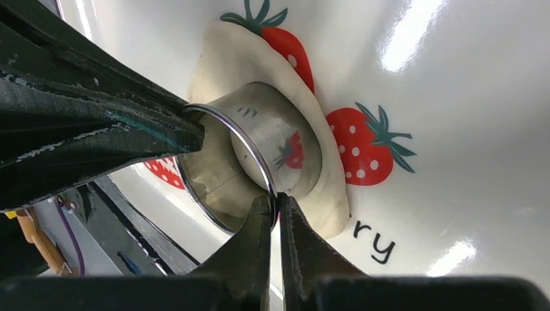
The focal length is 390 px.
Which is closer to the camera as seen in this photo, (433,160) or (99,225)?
(433,160)

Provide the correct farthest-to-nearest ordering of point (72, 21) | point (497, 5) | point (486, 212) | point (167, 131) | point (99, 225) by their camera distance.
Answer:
point (99, 225) > point (72, 21) > point (167, 131) > point (486, 212) > point (497, 5)

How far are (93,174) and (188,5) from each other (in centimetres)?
8.4

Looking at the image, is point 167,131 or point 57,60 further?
point 167,131

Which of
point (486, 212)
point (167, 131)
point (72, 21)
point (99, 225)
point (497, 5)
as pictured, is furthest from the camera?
point (99, 225)

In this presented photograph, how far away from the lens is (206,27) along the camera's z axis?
174mm

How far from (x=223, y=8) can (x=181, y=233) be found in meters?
0.193

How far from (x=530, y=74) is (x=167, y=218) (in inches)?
10.54

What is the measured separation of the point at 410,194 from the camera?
14.0cm

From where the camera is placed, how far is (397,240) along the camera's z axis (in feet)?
0.505

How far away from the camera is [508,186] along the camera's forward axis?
0.373 feet

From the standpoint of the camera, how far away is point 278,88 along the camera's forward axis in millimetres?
155

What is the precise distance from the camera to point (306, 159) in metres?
0.152

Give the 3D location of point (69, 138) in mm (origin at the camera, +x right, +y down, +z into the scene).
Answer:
(-69, -6, 133)

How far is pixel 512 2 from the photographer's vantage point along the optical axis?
0.093 m

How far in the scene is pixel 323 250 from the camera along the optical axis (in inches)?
3.59

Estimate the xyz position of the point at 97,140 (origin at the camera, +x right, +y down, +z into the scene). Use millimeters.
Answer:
(-64, -5, 143)

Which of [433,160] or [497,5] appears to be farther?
[433,160]

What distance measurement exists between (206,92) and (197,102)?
0.035 ft

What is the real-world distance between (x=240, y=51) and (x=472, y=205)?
104 mm

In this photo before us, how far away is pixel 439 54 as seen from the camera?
0.110 metres

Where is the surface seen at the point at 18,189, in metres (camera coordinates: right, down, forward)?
(-0.091, 0.012, 0.140)

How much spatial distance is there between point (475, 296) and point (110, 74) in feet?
0.420
